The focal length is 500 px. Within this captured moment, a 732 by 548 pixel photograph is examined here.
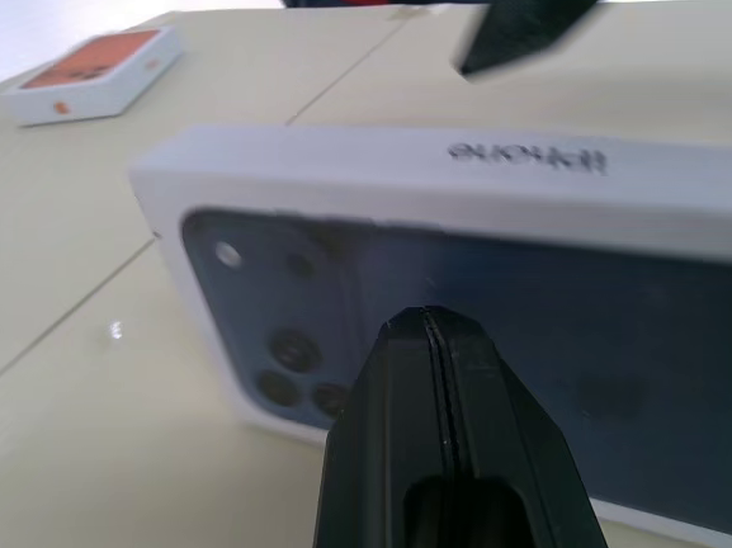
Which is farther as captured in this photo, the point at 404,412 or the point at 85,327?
the point at 85,327

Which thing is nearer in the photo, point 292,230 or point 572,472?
point 572,472

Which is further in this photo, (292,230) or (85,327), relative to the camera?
(85,327)

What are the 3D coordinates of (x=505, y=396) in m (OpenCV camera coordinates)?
(0.018, 0.016, 0.065)

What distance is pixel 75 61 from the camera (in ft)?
1.564

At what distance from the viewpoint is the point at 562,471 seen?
0.060 meters

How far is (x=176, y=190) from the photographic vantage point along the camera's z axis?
107 mm

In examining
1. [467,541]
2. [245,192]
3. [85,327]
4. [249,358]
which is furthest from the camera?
[85,327]

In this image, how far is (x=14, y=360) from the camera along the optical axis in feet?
0.758

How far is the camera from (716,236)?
0.234ft

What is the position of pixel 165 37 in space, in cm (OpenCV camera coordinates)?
(-20.8, -24.7, 52.5)

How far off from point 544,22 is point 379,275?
9.0 cm

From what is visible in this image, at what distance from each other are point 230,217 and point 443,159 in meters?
0.046

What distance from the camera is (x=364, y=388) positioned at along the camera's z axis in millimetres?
70

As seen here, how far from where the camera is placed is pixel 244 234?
0.351 ft

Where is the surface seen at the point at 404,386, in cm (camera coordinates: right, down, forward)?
(0.5, 1.5, 6.6)

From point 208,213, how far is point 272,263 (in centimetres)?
1.7

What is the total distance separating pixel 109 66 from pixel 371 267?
0.459 metres

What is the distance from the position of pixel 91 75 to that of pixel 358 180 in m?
0.445

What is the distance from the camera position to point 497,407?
0.064 meters

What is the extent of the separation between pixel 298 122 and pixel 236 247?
0.928 ft

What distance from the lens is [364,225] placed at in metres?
0.094

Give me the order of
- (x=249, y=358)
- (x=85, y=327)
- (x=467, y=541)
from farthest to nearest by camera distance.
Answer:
(x=85, y=327), (x=249, y=358), (x=467, y=541)
